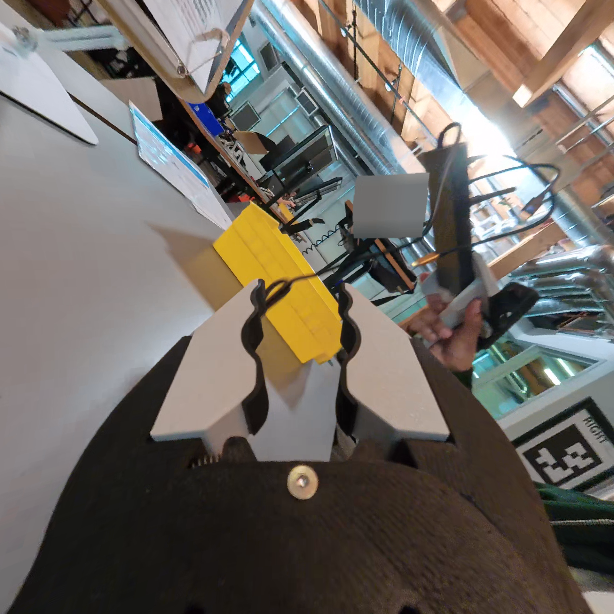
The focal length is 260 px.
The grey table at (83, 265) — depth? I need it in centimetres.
19.2 centimetres

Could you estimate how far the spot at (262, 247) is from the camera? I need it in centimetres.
43.1 centimetres

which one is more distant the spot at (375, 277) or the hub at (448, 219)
the spot at (375, 277)

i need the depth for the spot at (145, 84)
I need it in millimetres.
2013 millimetres

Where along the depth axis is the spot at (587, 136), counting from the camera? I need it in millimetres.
2333 millimetres

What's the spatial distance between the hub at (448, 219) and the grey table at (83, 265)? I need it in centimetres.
34.9 centimetres

